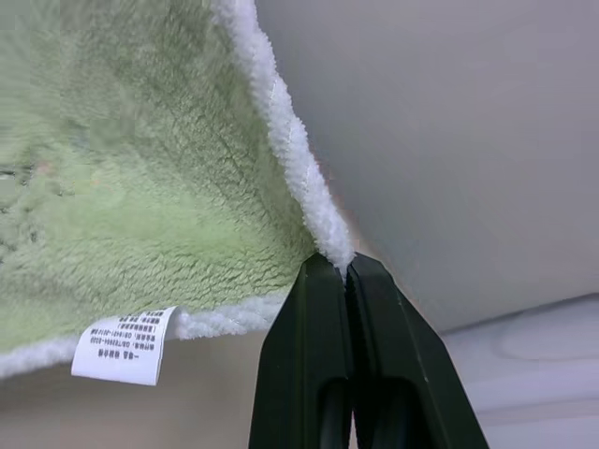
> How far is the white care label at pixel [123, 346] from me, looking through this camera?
approx. 10.4 cm
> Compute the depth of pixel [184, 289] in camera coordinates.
approx. 10.9 cm
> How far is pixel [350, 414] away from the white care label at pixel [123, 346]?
approx. 7.2 cm
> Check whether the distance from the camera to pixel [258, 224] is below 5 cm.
no
